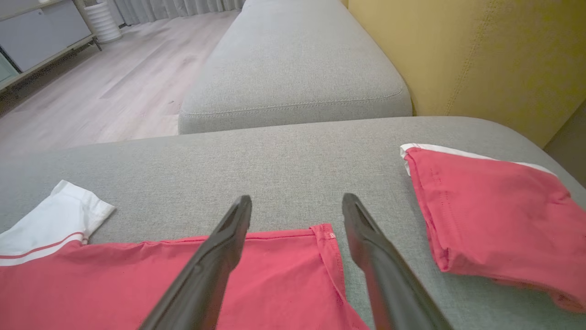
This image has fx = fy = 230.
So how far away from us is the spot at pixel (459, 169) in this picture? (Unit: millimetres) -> 213
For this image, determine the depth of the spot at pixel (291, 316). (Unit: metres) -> 0.171
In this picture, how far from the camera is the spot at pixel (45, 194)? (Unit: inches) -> 11.6
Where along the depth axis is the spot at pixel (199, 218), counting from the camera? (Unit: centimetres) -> 23.9
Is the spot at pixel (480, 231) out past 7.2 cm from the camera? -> yes
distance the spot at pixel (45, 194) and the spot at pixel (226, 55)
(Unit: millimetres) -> 546
